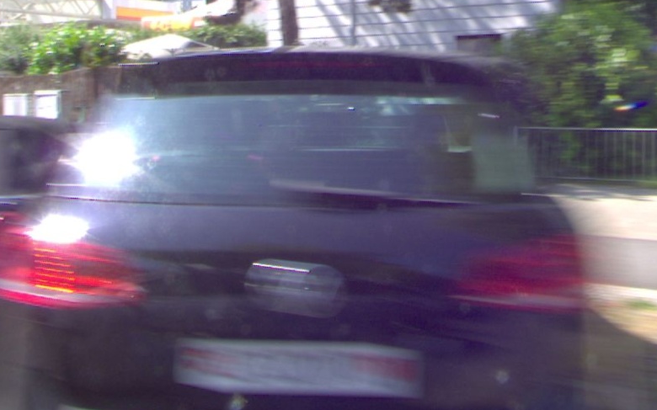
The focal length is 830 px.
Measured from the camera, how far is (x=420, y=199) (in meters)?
2.69

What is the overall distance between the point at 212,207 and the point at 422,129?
0.78m

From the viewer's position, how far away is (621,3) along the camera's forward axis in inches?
559

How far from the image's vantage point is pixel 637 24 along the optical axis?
43.7 feet

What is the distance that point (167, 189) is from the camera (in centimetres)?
279

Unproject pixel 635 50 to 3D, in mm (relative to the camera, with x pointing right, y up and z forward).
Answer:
(4575, 2200, 11965)

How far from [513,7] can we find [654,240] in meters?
10.8

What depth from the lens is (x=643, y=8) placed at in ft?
46.1

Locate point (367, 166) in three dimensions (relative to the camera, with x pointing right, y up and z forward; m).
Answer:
(0.11, 0.10, 2.28)

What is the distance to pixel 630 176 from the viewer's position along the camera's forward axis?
12070mm

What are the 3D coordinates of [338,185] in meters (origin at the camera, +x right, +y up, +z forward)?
(0.03, 0.06, 2.40)

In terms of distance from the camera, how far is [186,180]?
2.58 m

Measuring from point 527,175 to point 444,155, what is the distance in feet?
0.82

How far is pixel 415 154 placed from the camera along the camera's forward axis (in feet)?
8.66

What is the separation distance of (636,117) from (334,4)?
33.8 ft

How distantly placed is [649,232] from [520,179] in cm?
684

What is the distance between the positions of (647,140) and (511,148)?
10.7 meters

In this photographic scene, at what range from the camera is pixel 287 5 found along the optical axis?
59.7 feet
